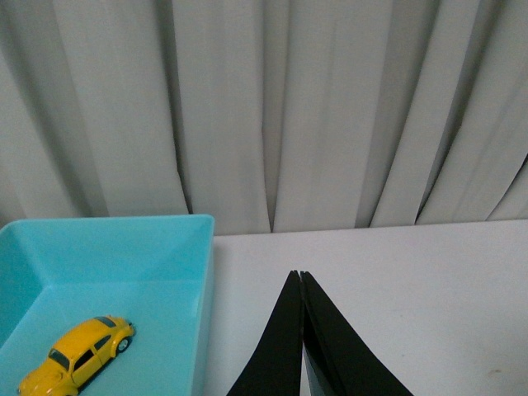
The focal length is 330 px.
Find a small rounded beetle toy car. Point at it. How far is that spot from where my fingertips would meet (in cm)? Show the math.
Where the fingertips would meet: pixel (292, 272), depth ≈ 10.2 cm
Small rounded beetle toy car: pixel (78, 355), depth ≈ 30.3 cm
Forward = object depth - fingertip depth = 30.3 - 10.2 = 20.1 cm
Right of the fingertips ≈ -18.1 cm
Down from the fingertips ≈ 12.0 cm
Straight-line distance = √(forward² + right² + down²) = √(20.1² + (-18.1)² + 12.0²) = 29.6 cm
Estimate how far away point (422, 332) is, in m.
0.386
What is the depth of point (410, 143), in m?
0.455
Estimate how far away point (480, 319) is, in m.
0.401
